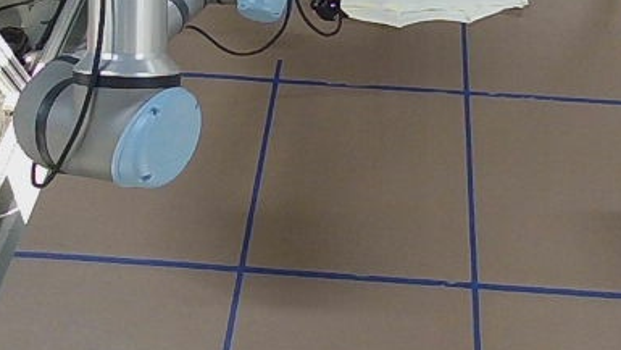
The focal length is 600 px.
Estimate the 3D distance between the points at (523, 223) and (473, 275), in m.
0.137
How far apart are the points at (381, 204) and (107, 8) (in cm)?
62.0
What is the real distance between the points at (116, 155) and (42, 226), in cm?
54.5
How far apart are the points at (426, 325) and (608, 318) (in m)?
0.298
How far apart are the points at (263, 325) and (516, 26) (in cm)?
82.7
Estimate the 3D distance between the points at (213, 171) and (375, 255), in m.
0.344
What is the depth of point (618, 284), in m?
1.004
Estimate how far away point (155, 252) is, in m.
1.034
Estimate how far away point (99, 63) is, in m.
0.638
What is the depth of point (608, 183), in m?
1.115
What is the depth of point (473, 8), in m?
1.353
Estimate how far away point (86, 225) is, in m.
1.061
